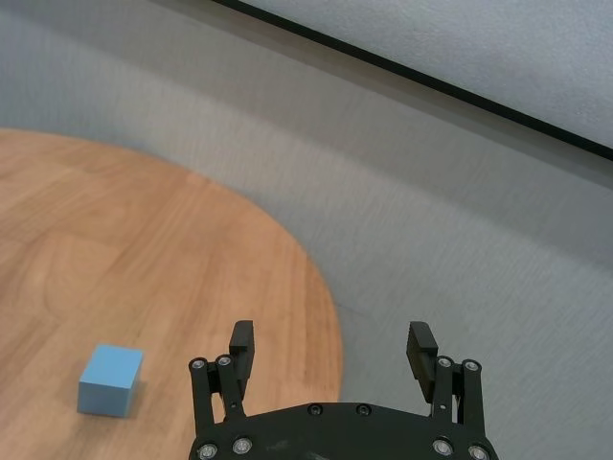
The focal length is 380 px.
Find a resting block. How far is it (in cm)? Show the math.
Location: (109, 379)
Edges: (102, 414), (115, 346)
Size in the image = √((115 − 102)² + (414 − 346)²) = 69 px
Physical size ≈ 4.3 cm
Depth = focal length × physical size ÷ size in the image = 380 × 4.3 ÷ 69 = 23.7 cm
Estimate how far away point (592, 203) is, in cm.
46.8
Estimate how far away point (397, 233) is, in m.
0.552
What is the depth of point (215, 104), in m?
0.547
